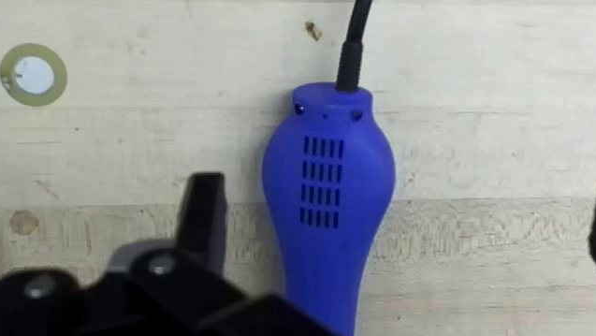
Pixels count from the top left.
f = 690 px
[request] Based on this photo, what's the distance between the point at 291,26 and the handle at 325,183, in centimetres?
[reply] 6.9
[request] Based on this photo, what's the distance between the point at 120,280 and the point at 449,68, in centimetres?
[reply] 21.9
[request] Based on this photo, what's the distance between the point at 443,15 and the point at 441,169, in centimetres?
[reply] 7.2
